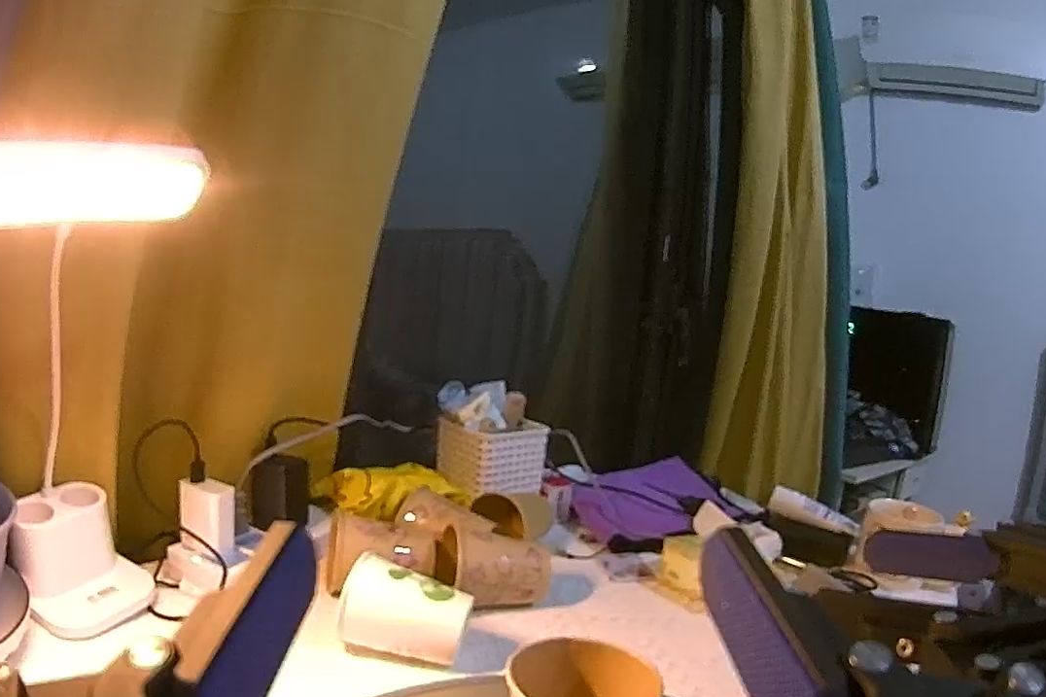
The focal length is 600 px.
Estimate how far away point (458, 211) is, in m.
0.950
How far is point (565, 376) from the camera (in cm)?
131.1
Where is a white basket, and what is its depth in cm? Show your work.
Pixel: (477, 459)
Endpoints: (437, 455), (545, 460)
Apparent size = sqrt((545 - 437)^2 + (460 - 455)^2) = 108 px
Real size ≈ 12.1 cm
Distance = focal length * real size / apparent size = 600 * 12.1 / 108 = 67.2 cm
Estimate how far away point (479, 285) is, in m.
1.018
